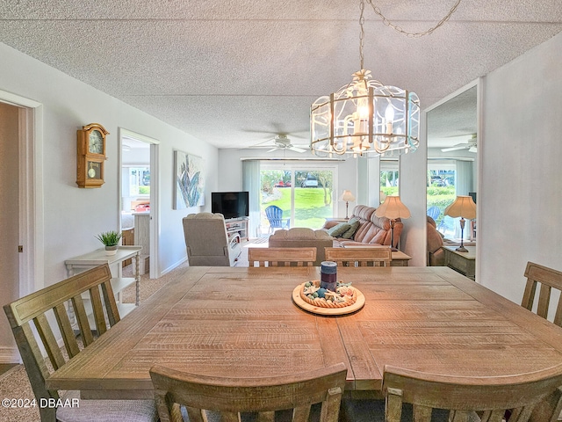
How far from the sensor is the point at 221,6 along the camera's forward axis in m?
1.55

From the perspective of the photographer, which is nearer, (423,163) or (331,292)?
(331,292)

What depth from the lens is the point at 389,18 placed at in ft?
5.42

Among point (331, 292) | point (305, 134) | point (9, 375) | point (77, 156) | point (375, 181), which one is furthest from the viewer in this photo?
point (375, 181)

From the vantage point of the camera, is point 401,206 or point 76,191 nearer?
point 76,191

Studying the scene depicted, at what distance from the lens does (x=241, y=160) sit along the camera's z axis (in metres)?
7.22

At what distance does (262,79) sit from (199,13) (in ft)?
3.37

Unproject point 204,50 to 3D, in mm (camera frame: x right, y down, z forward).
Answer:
(-556, -1159, 2049)

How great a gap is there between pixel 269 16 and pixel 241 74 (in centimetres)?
89

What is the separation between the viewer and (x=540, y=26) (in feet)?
5.78

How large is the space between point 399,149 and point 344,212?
18.8ft

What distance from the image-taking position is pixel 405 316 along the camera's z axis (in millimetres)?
1292

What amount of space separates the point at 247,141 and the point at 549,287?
5.35 metres

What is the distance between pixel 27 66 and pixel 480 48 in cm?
332

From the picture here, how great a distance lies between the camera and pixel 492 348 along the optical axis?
1.03m

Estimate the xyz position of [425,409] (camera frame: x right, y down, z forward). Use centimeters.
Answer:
(33, 45, 64)

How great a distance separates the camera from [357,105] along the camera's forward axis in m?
1.41

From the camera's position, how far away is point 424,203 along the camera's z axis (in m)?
3.66

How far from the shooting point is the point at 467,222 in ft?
9.68

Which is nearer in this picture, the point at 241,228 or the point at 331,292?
the point at 331,292

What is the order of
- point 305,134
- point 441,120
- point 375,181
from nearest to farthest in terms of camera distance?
1. point 441,120
2. point 305,134
3. point 375,181

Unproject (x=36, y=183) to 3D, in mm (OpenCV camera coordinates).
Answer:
(-1858, -210, 2152)

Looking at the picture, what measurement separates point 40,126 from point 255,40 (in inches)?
70.1
